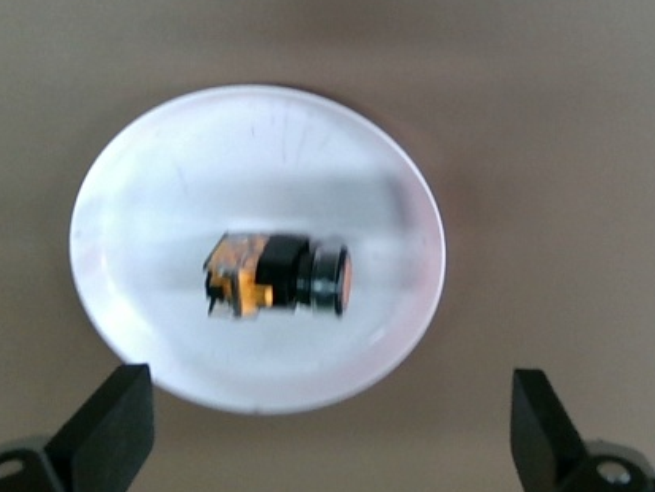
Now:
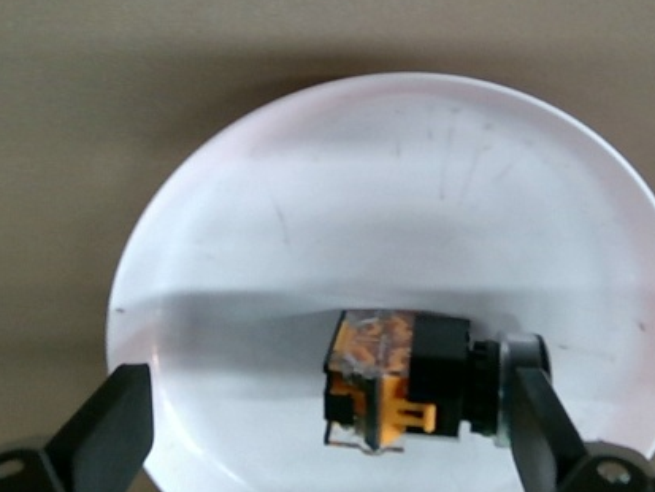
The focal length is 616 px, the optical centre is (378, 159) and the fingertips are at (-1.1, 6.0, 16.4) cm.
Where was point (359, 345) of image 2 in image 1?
[230, 253]
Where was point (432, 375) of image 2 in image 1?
[270, 271]
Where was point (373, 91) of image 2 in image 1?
[230, 94]
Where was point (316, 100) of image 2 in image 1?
[193, 101]
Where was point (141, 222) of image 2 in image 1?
[86, 180]
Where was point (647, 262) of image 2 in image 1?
[415, 200]
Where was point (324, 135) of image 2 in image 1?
[203, 122]
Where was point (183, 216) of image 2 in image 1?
[115, 174]
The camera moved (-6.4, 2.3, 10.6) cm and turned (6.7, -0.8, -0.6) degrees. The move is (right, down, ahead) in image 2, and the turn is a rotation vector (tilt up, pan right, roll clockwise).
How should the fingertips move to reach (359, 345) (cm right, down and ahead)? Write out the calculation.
Same point in image 1: (230, 253)
Lens distortion: small
With the camera's turn undone = (230, 253) rotated by (-6.7, 0.8, 0.6) degrees = (234, 326)
Parallax in x = 234 - 359 = -125 px
Pixels from centre = 234 - 378 = -144 px
Depth = (focal length * move right - pixels from centre * move ahead) / parallax = (616 * (-6.4) - (-144) * 10.6) / (-125) = (-3942.4 - (-1526.4)) / (-125) = -2416 / (-125) = 19.3 cm
Right of the camera = (x - centre x) * depth / focal length = (359 - 378) * 19.3 / 616 = -0.6 cm
Down from the camera = (y - centre y) * depth / focal length = (345 - 159) * 19.3 / 616 = 5.8 cm
From the fingertips = (right, down, depth) - fingertips = (-0.6, 5.8, 19.3) - (-1.1, 6.0, 16.4) = (0.5, -0.2, 2.9) cm
Between the fingers? no
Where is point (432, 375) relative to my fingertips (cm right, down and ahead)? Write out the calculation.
Same point in image 1: (270, 271)
Lens distortion: small
With the camera's turn undone = (270, 271) rotated by (-6.7, 0.8, 0.6) degrees = (274, 346)
Parallax in x = 274 - 432 = -158 px
Pixels from centre = 274 - 378 = -104 px
Depth = (focal length * move right - pixels from centre * move ahead) / parallax = (616 * (-6.4) - (-104) * 10.6) / (-158) = (-3942.4 - (-1102.4)) / (-158) = -2840 / (-158) = 18.0 cm
Right of the camera = (x - centre x) * depth / focal length = (432 - 378) * 18.0 / 616 = 1.6 cm
Down from the camera = (y - centre y) * depth / focal length = (375 - 159) * 18.0 / 616 = 6.3 cm
From the fingertips = (right, down, depth) - fingertips = (1.6, 6.3, 18.0) - (-1.1, 6.0, 16.4) = (2.7, 0.3, 1.6) cm
Between the fingers? no
